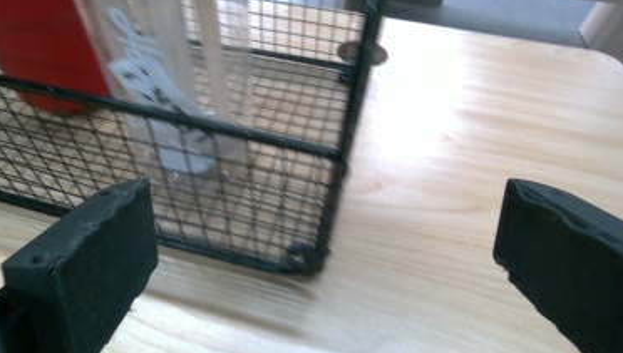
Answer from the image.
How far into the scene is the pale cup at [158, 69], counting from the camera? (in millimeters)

Somewhere near 149 millimeters.

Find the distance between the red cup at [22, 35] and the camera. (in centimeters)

The camera is 19.9 centimeters from the red cup at [22, 35].

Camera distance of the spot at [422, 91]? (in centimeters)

About 31.7 centimeters from the camera.

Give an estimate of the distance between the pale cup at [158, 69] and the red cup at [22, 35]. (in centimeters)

roughly 12.0 centimeters

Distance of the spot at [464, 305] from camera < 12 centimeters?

No.

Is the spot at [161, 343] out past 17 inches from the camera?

No.

